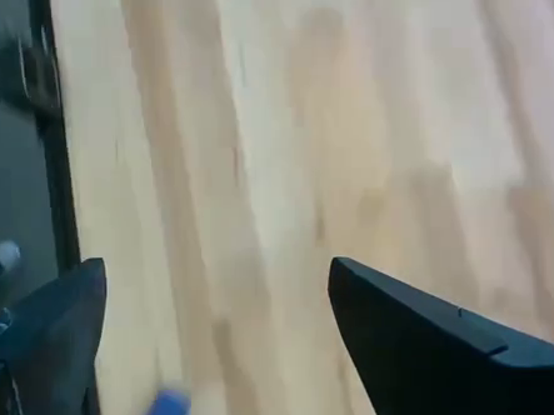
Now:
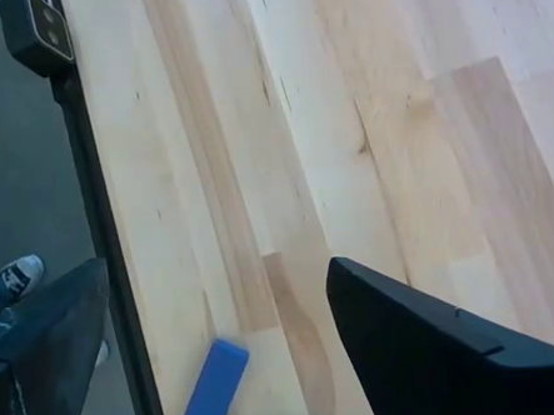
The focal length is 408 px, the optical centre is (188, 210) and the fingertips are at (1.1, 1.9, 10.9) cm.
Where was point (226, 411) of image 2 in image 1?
out of view
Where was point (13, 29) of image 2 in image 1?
[2, 69]
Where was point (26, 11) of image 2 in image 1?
[17, 55]
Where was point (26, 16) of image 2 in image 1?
[16, 58]
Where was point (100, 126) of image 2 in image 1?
[79, 180]
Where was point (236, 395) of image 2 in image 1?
out of view
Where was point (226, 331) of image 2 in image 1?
[172, 381]
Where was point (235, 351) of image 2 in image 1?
[178, 398]
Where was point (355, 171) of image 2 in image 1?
[307, 252]
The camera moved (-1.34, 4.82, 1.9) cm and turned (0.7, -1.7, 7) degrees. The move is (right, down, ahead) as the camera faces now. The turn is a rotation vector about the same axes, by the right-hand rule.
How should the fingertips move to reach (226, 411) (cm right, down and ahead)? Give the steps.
Match in image 1: out of view, so can't triangulate
Depth: about 26.7 cm
Right of the camera = (x - centre x) * depth / focal length = (226 - 188) * 26.7 / 408 = 2.5 cm
Down from the camera = (y - centre y) * depth / focal length = (411 - 210) * 26.7 / 408 = 13.2 cm
Offset = (right, down, depth) - fingertips = (2.5, 13.2, 26.7) - (1.1, 1.9, 10.9) = (1.4, 11.3, 15.8) cm
If I closed now, would that point be between the fingertips? no
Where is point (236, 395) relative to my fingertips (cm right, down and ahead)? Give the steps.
Match in image 1: out of view, so can't triangulate
Depth: about 27.5 cm
Right of the camera = (x - centre x) * depth / focal length = (236 - 188) * 27.5 / 408 = 3.2 cm
Down from the camera = (y - centre y) * depth / focal length = (395 - 210) * 27.5 / 408 = 12.5 cm
Offset = (right, down, depth) - fingertips = (3.2, 12.5, 27.5) - (1.1, 1.9, 10.9) = (2.1, 10.6, 16.6) cm
If I closed now, would that point be between the fingertips? no
